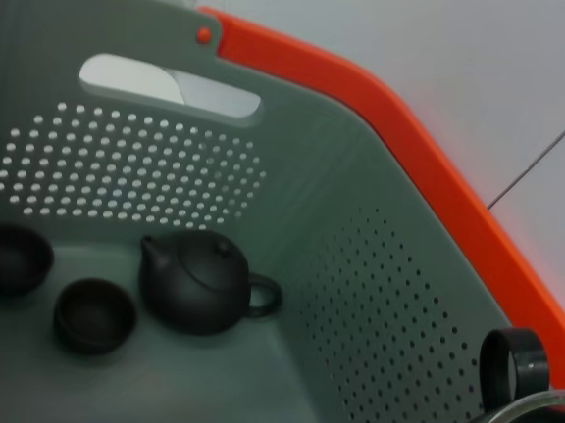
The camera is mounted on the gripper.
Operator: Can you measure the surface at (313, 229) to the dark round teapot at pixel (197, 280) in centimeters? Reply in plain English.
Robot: About 9.6 centimetres.
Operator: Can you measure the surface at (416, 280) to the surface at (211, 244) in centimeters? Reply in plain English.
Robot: About 14.5 centimetres.
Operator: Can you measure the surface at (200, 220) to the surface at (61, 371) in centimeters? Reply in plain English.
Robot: About 14.1 centimetres.
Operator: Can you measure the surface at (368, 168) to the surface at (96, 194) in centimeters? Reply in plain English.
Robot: About 17.7 centimetres.
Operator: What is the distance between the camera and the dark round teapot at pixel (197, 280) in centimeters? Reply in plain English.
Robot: I'd say 39.7 centimetres.
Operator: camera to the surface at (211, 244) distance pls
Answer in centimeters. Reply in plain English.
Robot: About 41.8 centimetres from the camera.
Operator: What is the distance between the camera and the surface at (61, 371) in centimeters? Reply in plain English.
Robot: Approximately 34.9 centimetres.
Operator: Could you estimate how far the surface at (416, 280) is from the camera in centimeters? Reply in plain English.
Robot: That's 35.6 centimetres.
